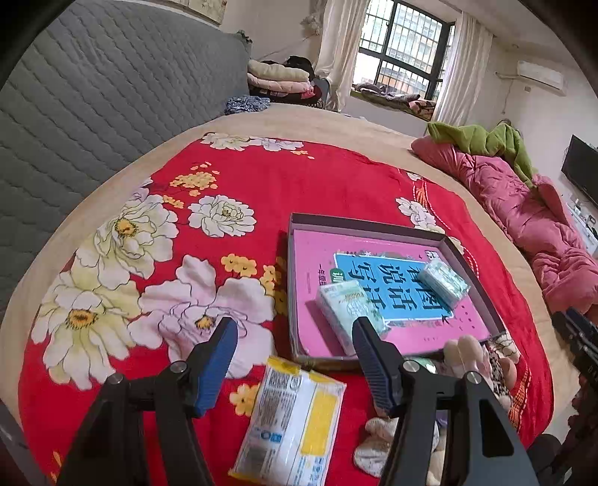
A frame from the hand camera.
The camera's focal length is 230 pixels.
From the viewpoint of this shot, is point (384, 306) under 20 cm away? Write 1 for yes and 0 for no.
0
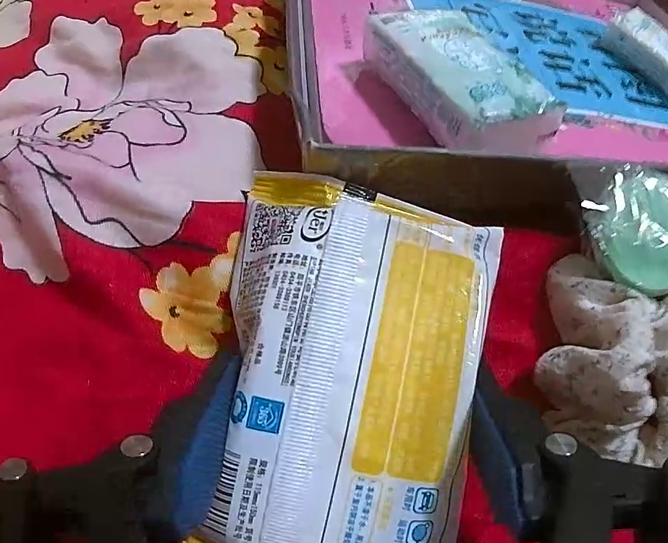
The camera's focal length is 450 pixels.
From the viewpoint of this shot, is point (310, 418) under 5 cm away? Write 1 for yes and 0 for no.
0
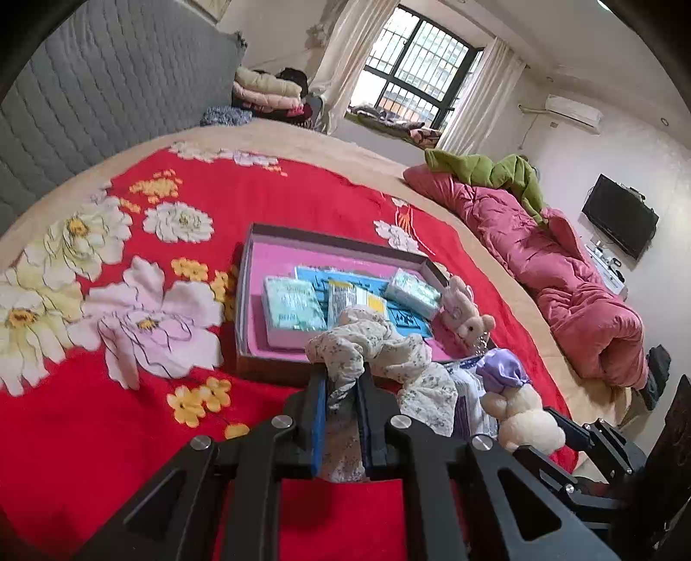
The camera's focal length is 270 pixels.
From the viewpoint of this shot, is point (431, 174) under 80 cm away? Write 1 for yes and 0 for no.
0
